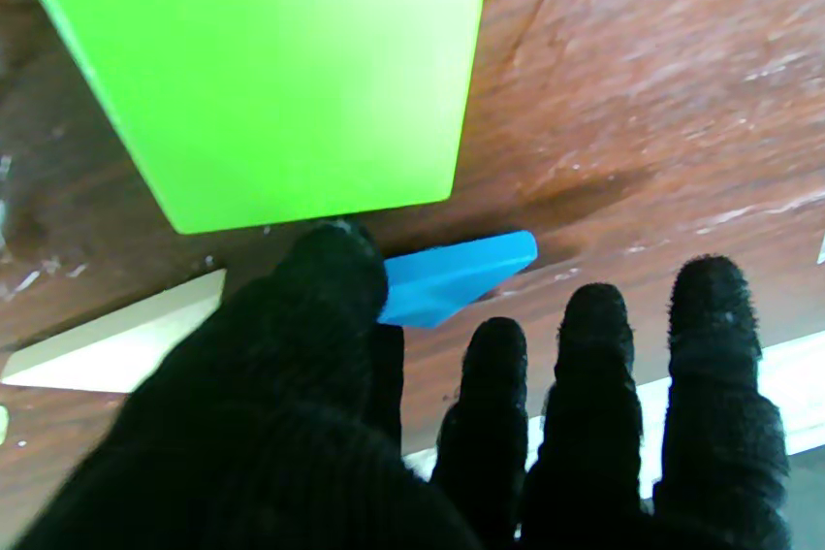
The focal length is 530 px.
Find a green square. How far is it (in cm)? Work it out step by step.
Position in the image: (272, 55)
Edges: (92, 88), (467, 88)
Size in pixels = 467 - 92 = 375 px
Actual size ≈ 5.3 cm
Depth = focal length * actual size / size in pixels = 530 * 5.3 / 375 = 7.5 cm
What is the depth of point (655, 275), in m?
0.209
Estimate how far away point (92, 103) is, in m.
0.080
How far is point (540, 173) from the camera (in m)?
0.128
